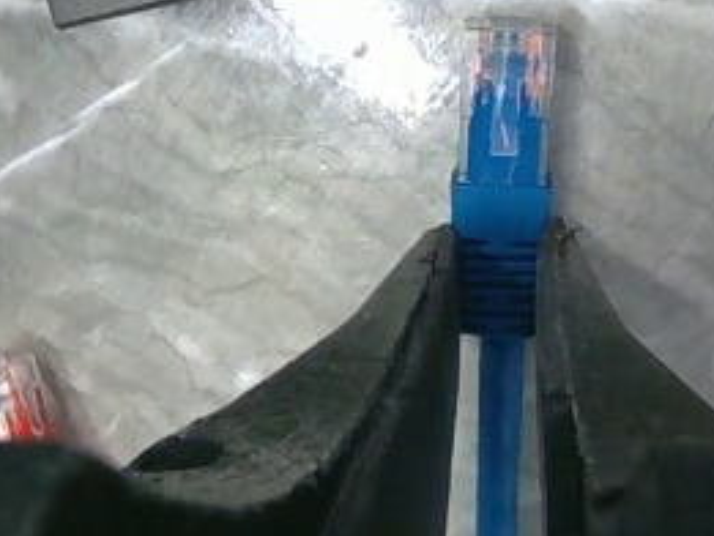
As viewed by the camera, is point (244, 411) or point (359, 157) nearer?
point (244, 411)

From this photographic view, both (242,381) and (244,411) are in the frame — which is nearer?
(244,411)

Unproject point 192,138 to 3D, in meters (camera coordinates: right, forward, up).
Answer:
(-0.023, 0.161, 0.019)

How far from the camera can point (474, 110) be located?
137 mm

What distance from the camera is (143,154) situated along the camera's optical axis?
164 millimetres

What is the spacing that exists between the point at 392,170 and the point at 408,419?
0.064 meters

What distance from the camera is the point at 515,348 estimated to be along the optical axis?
14.8 centimetres

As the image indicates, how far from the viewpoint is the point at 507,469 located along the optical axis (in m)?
0.154

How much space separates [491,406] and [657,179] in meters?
0.039

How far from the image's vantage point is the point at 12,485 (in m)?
0.037

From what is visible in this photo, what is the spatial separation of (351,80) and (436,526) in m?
0.063

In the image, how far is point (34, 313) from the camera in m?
0.180

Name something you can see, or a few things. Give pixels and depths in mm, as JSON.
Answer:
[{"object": "blue plug", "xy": [510, 124], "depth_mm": 136}]

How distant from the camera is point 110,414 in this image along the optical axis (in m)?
0.182

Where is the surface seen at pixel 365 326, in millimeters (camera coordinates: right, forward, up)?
(1, 108, -6)

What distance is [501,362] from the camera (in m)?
0.148

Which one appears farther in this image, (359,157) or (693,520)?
(359,157)
